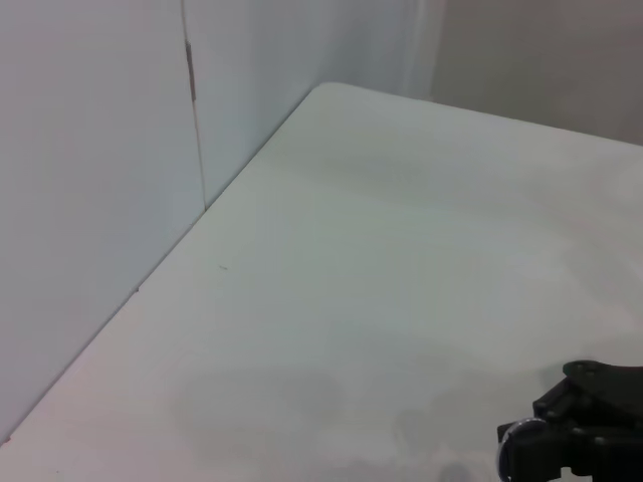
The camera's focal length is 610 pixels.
| camera-nearest of the spot at pixel x=427, y=298 and the spot at pixel x=306, y=102 | The spot at pixel x=427, y=298. |
| camera-nearest of the spot at pixel x=559, y=163 and the spot at pixel x=250, y=246 | The spot at pixel x=250, y=246. |
| camera-nearest of the spot at pixel x=172, y=203 and the spot at pixel x=604, y=163 | The spot at pixel x=172, y=203. |
